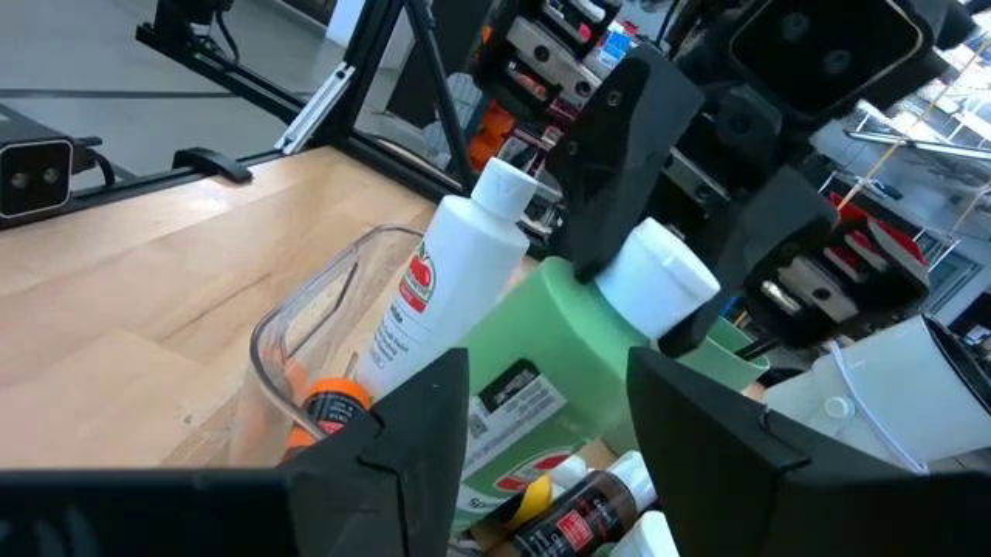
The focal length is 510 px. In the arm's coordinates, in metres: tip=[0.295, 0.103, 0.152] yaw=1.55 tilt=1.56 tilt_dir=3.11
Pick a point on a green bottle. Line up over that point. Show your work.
Green bottle: at (555, 338)
Going straight down, the gripper lands: below the image
Offset right in the image ≈ 0.004 m
Offset up in the image ≈ 0.017 m
Image right, in the arm's axes = (cos(yaw), sin(yaw)) = (cos(1.55), sin(1.55)) = (0.021, 1.000)
Image up, in the arm's axes = (-sin(yaw), cos(yaw)) = (-1.000, 0.021)
Move = offset right * image right + offset up * image up = 0.004 * (0.021, 1.000) + 0.017 * (-1.000, 0.021) = (-0.017, 0.004) m
New position = tip + move = (0.295, 0.103) + (-0.017, 0.004) = (0.278, 0.107) m
Distance to move = sqrt((-0.017)^2 + 0.004^2) = 0.017 m
Lined up before moving (within 0.02 m)? 0.017 < 0.02, so yes
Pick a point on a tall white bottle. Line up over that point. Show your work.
Tall white bottle: at (469, 254)
Going straight down, the gripper lands: below the image
Offset right in the image ≈ -0.014 m
Offset up in the image ≈ 0.141 m
Image right, in the arm's axes = (cos(yaw), sin(yaw)) = (cos(1.55), sin(1.55)) = (0.021, 1.000)
Image up, in the arm's axes = (-sin(yaw), cos(yaw)) = (-1.000, 0.021)
Move = offset right * image right + offset up * image up = -0.014 * (0.021, 1.000) + 0.141 * (-1.000, 0.021) = (-0.141, -0.011) m
New position = tip + move = (0.295, 0.103) + (-0.141, -0.011) = (0.154, 0.092) m
Distance to move = sqrt((-0.141)^2 + (-0.011)^2) = 0.141 m
Lined up before moving (within 0.02 m)? 0.141 >= 0.02, so no
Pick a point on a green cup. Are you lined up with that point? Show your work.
Green cup: at (714, 361)
Going straight down, the gripper lands: below the image
Offset right in the image ≈ 0.174 m
Offset up in the image ≈ 0.205 m
Image right, in the arm's axes = (cos(yaw), sin(yaw)) = (cos(1.55), sin(1.55)) = (0.021, 1.000)
Image up, in the arm's axes = (-sin(yaw), cos(yaw)) = (-1.000, 0.021)
Move = offset right * image right + offset up * image up = 0.174 * (0.021, 1.000) + 0.205 * (-1.000, 0.021) = (-0.201, 0.178) m
New position = tip + move = (0.295, 0.103) + (-0.201, 0.178) = (0.094, 0.281) m
Distance to move = sqrt((-0.201)^2 + 0.178^2) = 0.268 m
Lined up (within 0.02 m)? 0.268 >= 0.02, so no
